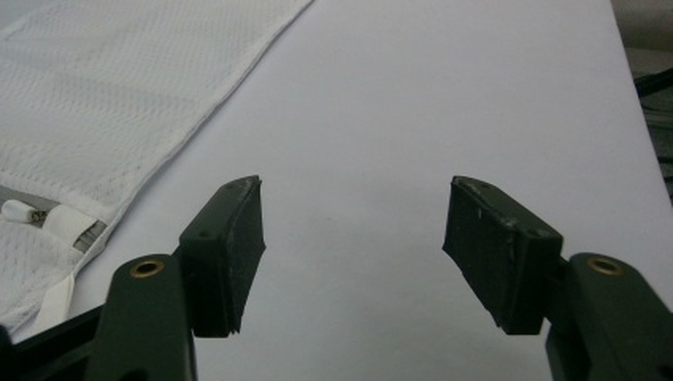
Q1. Find the bag and give the pixel.
A1. (97, 103)

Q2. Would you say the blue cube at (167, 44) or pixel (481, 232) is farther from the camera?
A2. not in frame

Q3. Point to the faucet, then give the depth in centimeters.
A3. faucet not found

